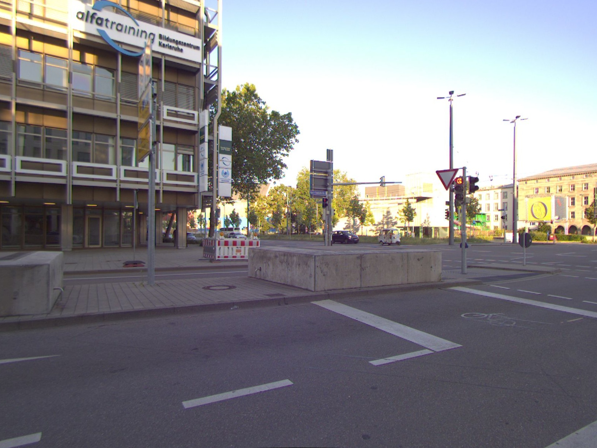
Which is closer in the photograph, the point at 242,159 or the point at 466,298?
the point at 466,298

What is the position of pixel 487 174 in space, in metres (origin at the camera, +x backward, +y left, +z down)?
(-40.82, -20.97, -5.32)

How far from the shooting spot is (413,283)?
8.70 metres

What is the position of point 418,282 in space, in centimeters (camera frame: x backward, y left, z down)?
(-875, -286, 135)

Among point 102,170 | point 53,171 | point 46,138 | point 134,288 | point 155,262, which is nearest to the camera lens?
point 134,288

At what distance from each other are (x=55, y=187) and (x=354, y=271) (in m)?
20.5

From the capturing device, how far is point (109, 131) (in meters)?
23.0

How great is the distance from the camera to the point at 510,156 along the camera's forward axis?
4409 centimetres

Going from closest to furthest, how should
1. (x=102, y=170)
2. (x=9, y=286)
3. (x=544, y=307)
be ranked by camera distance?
1. (x=9, y=286)
2. (x=544, y=307)
3. (x=102, y=170)

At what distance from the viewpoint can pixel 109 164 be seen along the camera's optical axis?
21993 millimetres

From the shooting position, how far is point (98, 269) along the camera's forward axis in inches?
537

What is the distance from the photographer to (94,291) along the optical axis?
23.8ft

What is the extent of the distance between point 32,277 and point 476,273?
37.1 feet

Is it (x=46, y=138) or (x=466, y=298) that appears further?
(x=46, y=138)

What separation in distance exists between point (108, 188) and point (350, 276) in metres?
20.0

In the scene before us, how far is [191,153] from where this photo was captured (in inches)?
1025

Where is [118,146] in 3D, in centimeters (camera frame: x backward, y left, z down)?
(-2355, 1151, -471)

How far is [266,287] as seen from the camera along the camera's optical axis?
7968 mm

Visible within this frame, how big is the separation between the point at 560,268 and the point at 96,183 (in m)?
23.6

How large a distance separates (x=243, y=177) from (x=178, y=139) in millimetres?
21550

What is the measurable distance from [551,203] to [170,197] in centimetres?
7781

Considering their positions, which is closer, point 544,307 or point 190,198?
point 544,307

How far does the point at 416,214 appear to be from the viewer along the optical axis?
77181 mm
